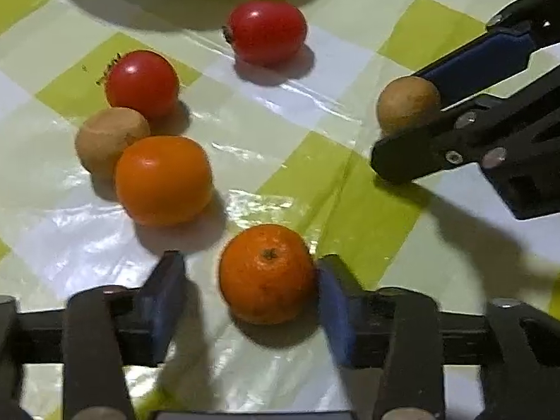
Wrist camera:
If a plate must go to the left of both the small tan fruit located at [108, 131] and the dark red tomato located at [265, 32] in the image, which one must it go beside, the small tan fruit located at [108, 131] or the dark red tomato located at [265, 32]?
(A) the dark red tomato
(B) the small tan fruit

(B)

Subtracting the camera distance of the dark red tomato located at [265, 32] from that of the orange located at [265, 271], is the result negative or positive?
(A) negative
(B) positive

(A)

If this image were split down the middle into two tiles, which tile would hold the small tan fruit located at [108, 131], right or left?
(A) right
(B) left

(B)

